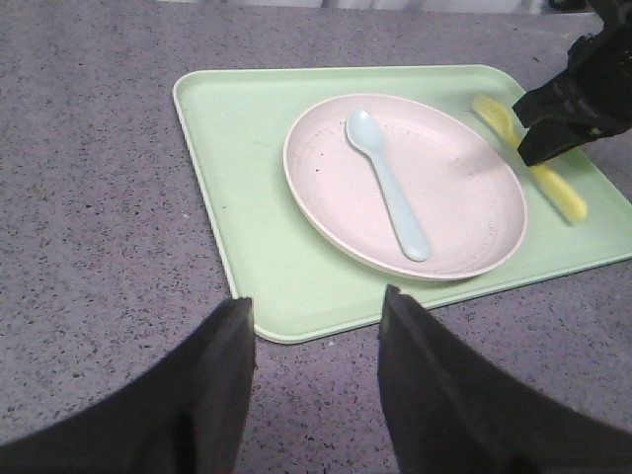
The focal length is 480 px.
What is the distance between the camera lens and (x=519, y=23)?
2.257ft

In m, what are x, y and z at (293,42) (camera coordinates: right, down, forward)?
(-0.025, -0.187, 0.527)

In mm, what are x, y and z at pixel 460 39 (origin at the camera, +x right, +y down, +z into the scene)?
(183, -224, 619)

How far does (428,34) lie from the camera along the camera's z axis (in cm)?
60.8

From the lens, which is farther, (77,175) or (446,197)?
(446,197)

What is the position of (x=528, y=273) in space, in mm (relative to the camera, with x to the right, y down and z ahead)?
(164, 45, 378)

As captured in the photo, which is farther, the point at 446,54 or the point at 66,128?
the point at 446,54

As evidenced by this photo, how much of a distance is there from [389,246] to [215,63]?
0.254 m

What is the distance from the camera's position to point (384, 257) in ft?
1.148

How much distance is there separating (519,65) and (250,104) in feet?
1.198

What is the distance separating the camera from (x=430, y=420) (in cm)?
8.4

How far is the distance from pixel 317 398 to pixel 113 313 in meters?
0.130

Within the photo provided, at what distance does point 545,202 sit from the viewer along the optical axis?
44.0 centimetres

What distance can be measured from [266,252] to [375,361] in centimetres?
10.3

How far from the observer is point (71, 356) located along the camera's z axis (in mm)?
267

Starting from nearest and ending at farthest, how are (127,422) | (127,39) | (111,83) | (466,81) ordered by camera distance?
(127,422), (111,83), (127,39), (466,81)

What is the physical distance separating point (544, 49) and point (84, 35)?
1.832ft

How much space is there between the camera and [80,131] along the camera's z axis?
37.4cm

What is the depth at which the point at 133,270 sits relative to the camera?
309mm

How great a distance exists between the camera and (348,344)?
1.012ft

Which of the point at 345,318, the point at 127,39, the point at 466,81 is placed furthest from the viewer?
the point at 466,81

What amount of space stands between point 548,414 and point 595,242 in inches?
16.09

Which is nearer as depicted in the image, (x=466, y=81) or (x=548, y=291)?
(x=548, y=291)
